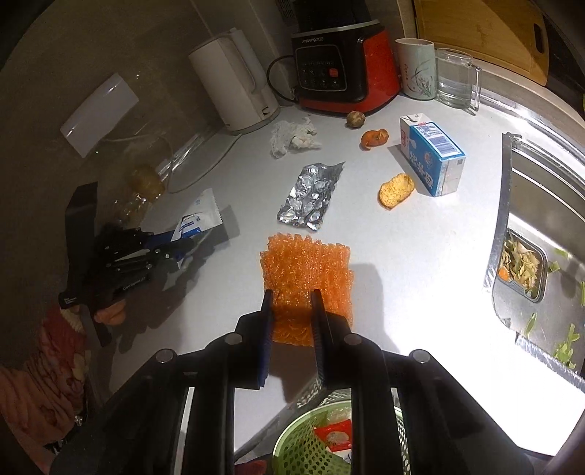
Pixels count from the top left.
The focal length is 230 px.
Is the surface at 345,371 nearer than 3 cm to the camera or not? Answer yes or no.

No

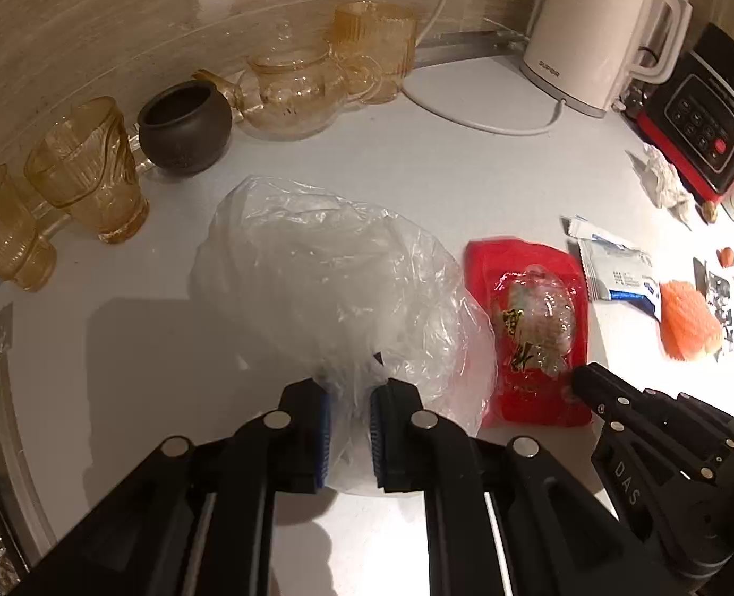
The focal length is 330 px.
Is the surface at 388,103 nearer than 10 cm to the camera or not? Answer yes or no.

No

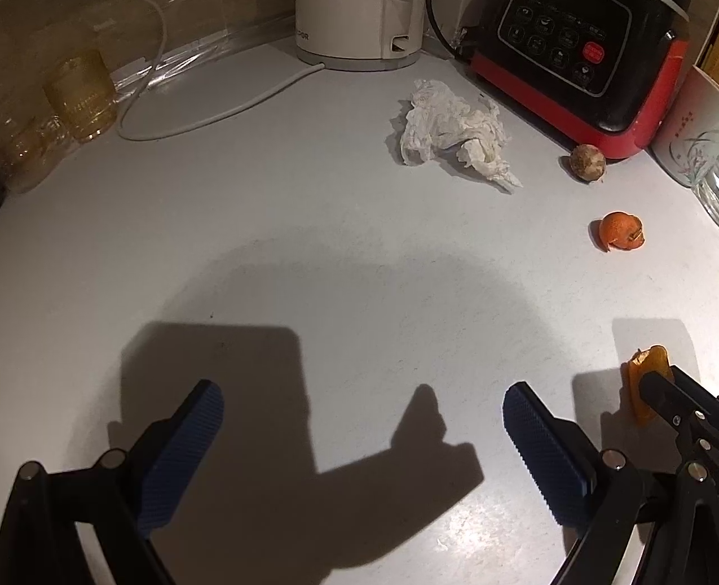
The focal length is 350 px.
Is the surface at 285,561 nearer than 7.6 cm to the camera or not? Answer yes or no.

No

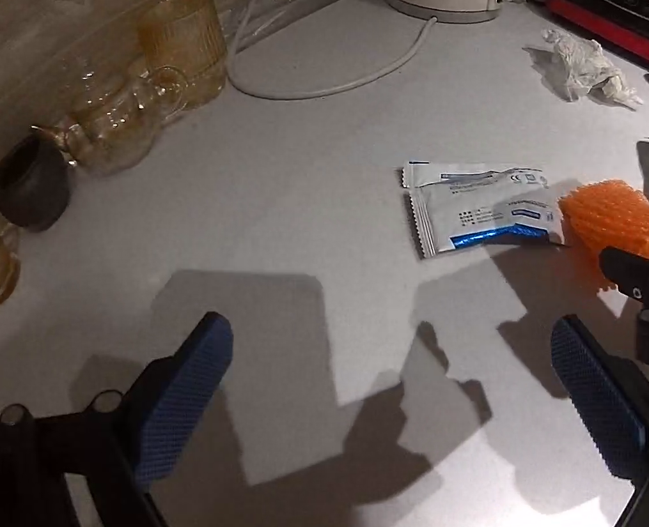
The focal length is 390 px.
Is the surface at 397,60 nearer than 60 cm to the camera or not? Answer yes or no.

Yes

